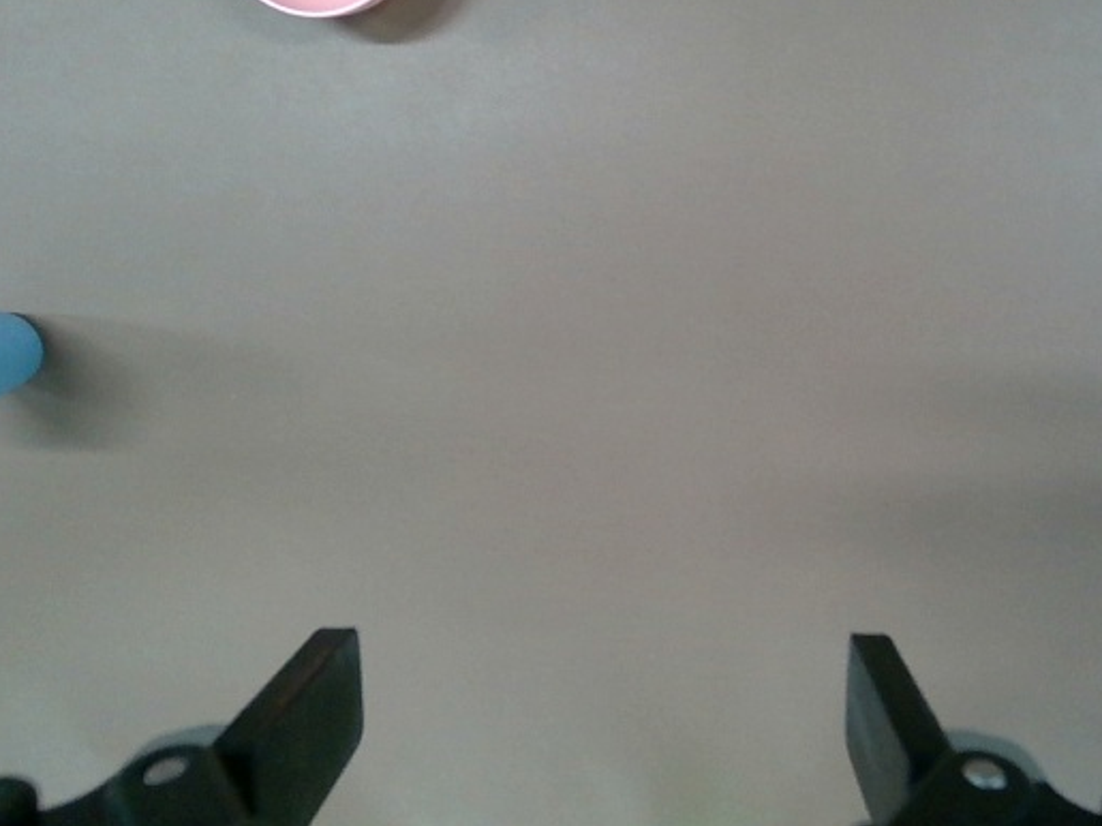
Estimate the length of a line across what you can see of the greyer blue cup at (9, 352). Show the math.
Real span ≈ 5.7 cm
Edges: (9, 315), (9, 390)
Span in the image = 390 - 315 = 75 px
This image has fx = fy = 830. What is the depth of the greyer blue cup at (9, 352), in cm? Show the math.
Distance = focal length * real span / span in the image = 830 * 5.7 / 75 = 63.1 cm
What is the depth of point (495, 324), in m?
0.59
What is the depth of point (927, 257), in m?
0.56
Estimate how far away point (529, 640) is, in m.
0.64
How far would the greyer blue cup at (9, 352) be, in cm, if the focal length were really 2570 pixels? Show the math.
Distance = focal length * real span / span in the image = 2570 * 5.7 / 75 = 195.3 cm
